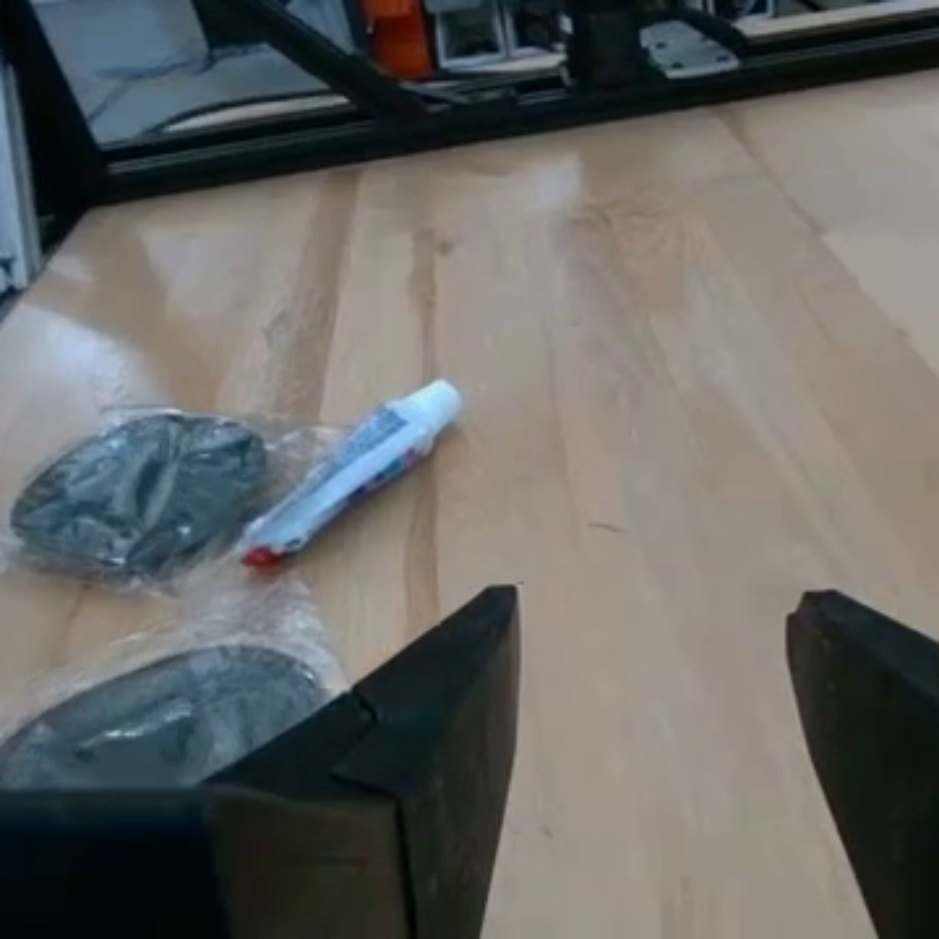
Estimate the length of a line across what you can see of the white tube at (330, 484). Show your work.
True size ≈ 9.3 cm
Opposite edges: (244, 549), (455, 392)
Apparent size = √((455 - 244)² + (549 - 392)²) = 263 px
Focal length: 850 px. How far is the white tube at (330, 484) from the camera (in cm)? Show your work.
Distance = focal length · true size / apparent size = 850 · 9.3 / 263 = 30.1 cm
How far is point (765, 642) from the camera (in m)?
0.229
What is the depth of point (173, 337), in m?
0.400
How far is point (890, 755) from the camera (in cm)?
8.0
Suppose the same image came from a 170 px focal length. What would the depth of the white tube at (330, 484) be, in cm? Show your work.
Distance = focal length · true size / apparent size = 170 · 9.3 / 263 = 6.0 cm
